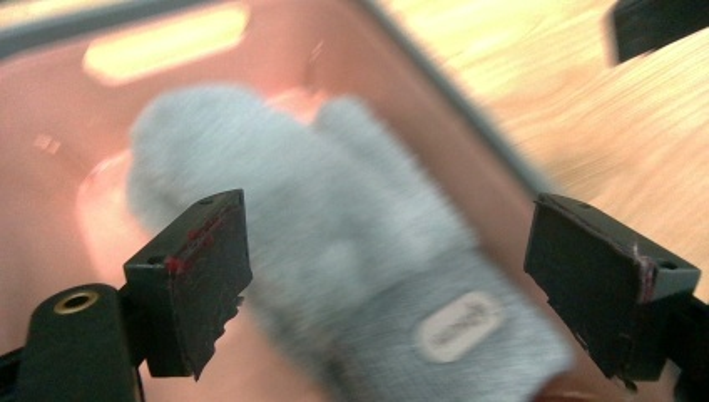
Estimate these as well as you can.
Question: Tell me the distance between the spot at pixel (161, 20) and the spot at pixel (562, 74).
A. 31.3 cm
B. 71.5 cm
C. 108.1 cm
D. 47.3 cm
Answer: A

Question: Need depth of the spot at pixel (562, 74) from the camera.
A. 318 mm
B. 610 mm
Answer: A

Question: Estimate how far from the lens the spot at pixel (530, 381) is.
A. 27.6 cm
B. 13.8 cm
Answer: B

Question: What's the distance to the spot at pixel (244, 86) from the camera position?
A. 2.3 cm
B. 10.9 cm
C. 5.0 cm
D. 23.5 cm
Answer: D

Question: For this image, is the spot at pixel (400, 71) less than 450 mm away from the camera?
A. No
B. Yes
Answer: B

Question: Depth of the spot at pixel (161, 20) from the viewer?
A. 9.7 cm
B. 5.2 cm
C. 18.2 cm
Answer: C

